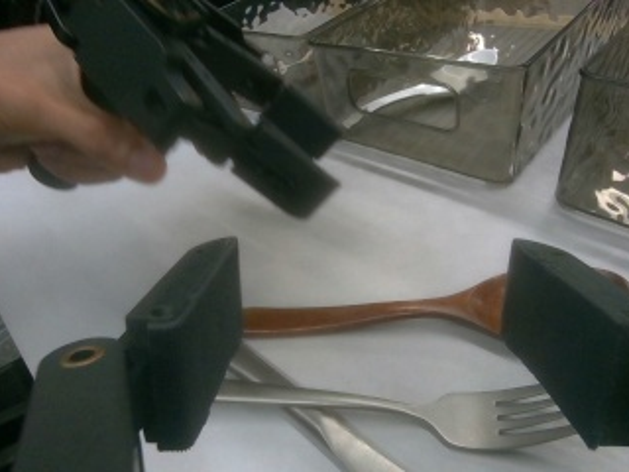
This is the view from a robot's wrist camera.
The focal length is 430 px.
Q1. Quick one: depth of the spot at [256, 136]? I need it in inches. Answer in JSON.
A1. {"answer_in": 6.3}

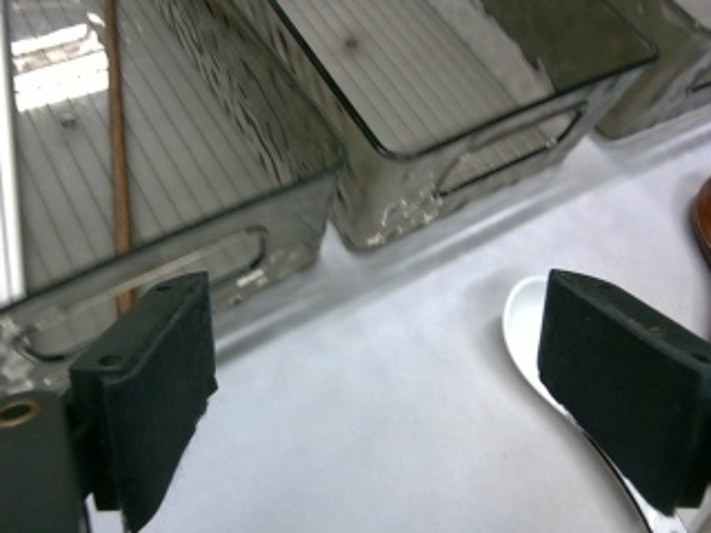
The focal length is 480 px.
Q2. Quick one: depth of the spot at [369, 287]? I need it in inches. Answer in JSON.
A2. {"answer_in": 9.1}

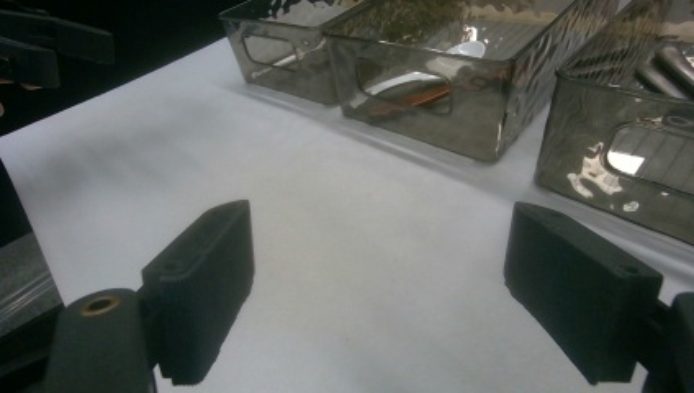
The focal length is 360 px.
Q3. Quick one: depth of the spot at [416, 180]? I need it in inches. Answer in JSON.
A3. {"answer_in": 10.0}

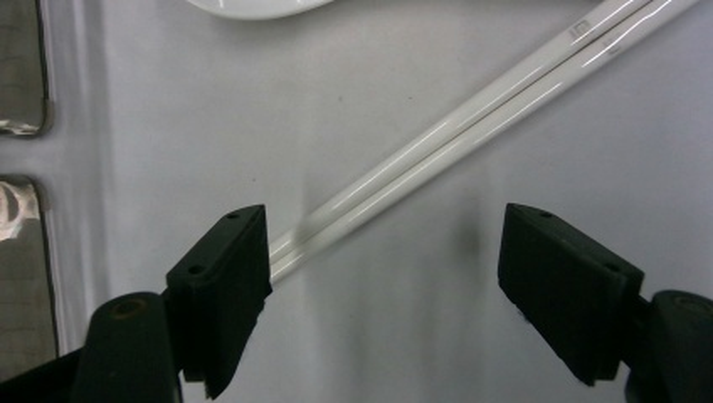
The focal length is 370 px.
Q4. Quick one: depth of the spot at [140, 308]? I need it in inches. Answer in JSON.
A4. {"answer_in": 2.4}

